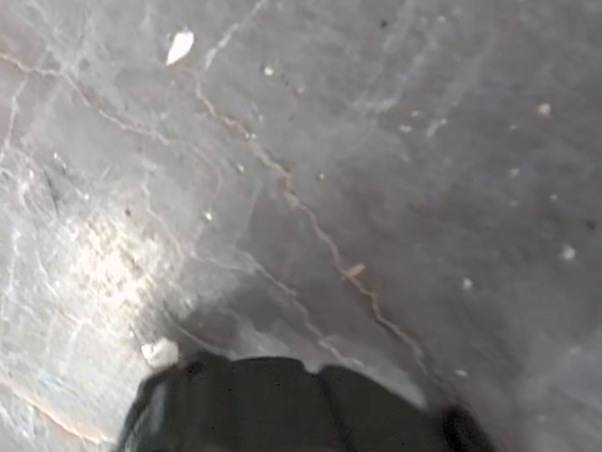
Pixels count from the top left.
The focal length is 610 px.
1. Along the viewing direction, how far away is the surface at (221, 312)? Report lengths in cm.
12.9 cm.
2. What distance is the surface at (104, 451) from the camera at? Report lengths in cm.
13.8 cm.
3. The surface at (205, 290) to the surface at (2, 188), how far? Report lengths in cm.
5.1 cm.
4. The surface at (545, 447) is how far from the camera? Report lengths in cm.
13.1 cm.
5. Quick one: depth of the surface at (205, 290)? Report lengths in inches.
5.1 in.
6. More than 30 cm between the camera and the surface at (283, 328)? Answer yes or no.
No.
